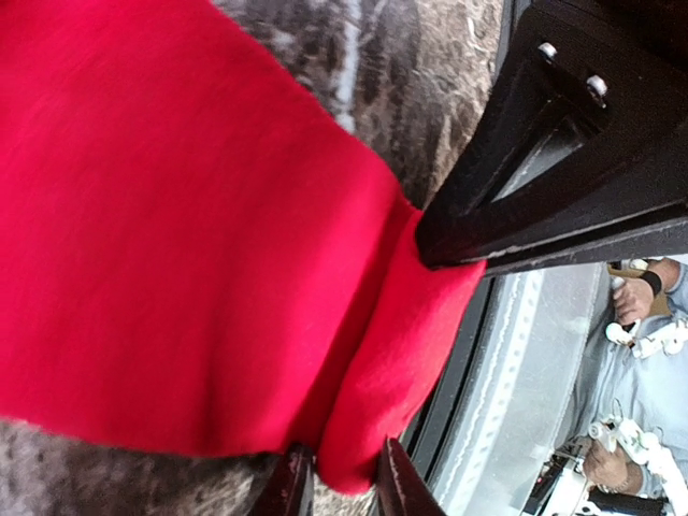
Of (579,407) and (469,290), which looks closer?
(469,290)

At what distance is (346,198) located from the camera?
0.085 meters

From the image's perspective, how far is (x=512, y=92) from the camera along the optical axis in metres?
0.079

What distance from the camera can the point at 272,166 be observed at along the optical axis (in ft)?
0.243

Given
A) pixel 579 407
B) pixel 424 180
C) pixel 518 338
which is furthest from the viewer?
pixel 579 407

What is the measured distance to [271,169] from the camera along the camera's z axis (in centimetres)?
7.4

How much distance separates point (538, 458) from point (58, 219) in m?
0.540

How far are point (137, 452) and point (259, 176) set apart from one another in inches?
2.51

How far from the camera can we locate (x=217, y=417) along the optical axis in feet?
0.238

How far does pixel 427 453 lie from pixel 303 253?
4.93 inches

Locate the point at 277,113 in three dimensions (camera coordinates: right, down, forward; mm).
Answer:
(-12, -31, 73)

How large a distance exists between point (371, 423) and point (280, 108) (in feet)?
0.248

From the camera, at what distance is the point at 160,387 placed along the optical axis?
65 millimetres

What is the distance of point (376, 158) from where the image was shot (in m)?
0.092

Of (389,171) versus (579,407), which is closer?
(389,171)

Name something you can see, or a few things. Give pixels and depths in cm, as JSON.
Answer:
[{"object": "socks", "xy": [183, 237], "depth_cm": 6.6}]

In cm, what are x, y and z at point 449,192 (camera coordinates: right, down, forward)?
(3.0, -1.7, 9.3)

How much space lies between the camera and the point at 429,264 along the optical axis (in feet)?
0.310
